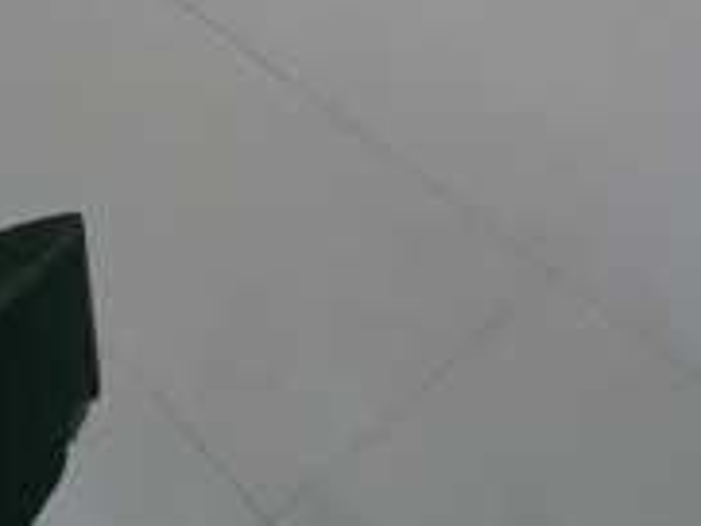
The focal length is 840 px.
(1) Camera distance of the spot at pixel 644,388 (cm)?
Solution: approximately 19.3 cm
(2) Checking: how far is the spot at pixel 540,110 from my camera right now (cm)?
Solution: approximately 25.1 cm
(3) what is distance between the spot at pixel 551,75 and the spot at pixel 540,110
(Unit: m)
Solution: approximately 0.018 m
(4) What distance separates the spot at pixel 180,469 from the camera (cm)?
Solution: approximately 18.0 cm
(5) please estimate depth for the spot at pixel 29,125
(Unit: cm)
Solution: approximately 24.1 cm
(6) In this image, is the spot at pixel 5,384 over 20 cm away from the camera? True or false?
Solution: false
